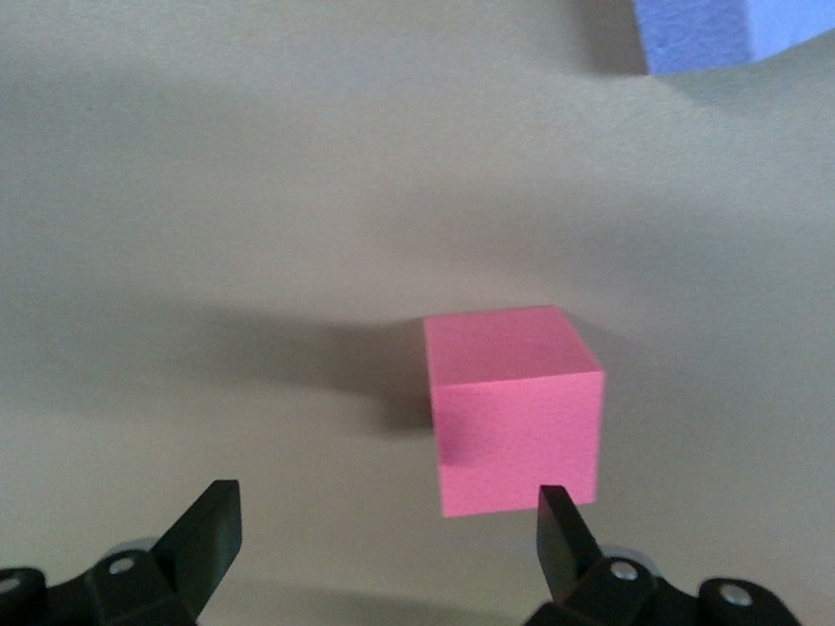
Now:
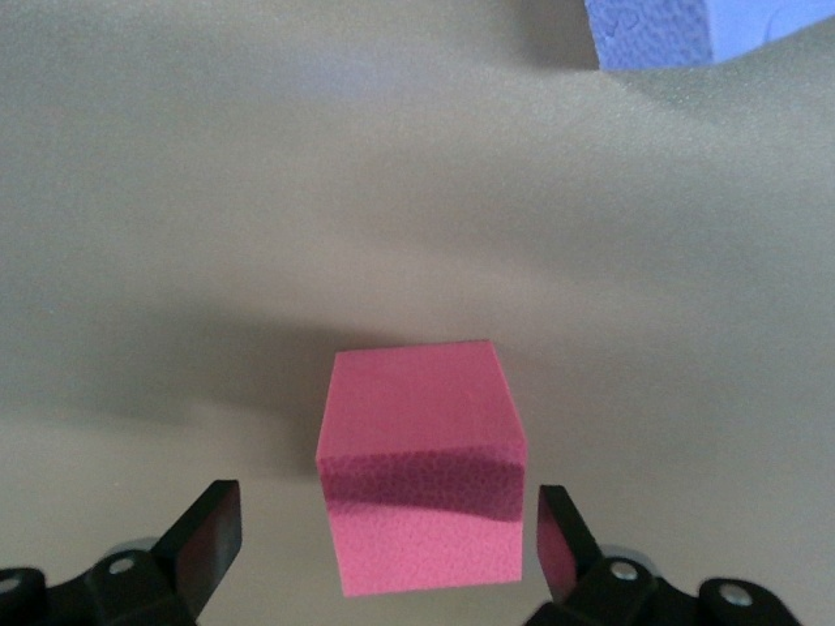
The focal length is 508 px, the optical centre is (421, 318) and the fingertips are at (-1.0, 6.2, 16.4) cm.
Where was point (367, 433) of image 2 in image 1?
[470, 370]
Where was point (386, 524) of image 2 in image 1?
[483, 448]
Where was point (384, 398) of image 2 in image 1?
[476, 346]
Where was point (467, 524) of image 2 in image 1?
[552, 448]
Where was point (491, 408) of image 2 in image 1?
[568, 350]
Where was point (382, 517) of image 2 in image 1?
[481, 441]
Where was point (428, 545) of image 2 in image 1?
[518, 467]
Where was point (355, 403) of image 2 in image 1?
[453, 351]
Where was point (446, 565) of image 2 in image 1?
[533, 485]
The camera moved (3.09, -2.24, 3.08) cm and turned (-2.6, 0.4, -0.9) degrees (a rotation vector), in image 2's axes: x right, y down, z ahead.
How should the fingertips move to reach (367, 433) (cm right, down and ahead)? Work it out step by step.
Same point in image 1: (470, 370)
Lens distortion: small
Corrected for the turn = (470, 370) rotated by (2.6, -0.4, 0.9) degrees = (466, 348)
Disparity in x = 466 - 367 = 99 px
Pixels from centre = 466 - 421 = 45 px
Depth = (focal length · move right - pixels from centre · move ahead) / disparity = (508 · 3.09 - 45 · 3.08) / 99 = (1569.72 - 138.6) / 99 = 1431.12 / 99 = 14.5 cm
Right of the camera = (x - centre x) · depth / focal length = (367 - 421) · 14.5 / 508 = -1.5 cm
Down from the camera = (y - centre y) · depth / focal length = (433 - 318) · 14.5 / 508 = 3.3 cm
From the fingertips = (right, down, depth) - fingertips = (-1.5, 3.3, 14.5) - (-1.0, 6.2, 16.4) = (-0.5, -2.9, -1.9) cm
Would closing now pinch that exact spot? no
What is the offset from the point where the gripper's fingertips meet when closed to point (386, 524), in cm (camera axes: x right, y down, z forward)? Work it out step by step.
Same point in image 1: (483, 448)
Lens distortion: small
Corrected for the turn = (483, 448) rotated by (2.6, -0.4, 0.9) degrees = (477, 425)
Disparity in y = 425 - 524 = -99 px
Pixels from centre = 425 - 318 = 107 px
Depth = (focal length · move down - pixels from centre · move ahead) / disparity = (508 · (-2.24) - 107 · 3.08) / (-99) = (-1137.92 - 329.56) / (-99) = -1467.48 / (-99) = 14.8 cm
Right of the camera = (x - centre x) · depth / focal length = (386 - 421) · 14.8 / 508 = -1.0 cm
Down from the camera = (y - centre y) · depth / focal length = (524 - 318) · 14.8 / 508 = 6.0 cm
From the fingertips = (right, down, depth) - fingertips = (-1.0, 6.0, 14.8) - (-1.0, 6.2, 16.4) = (0.0, -0.2, -1.6) cm
Would closing now pinch that exact spot? yes
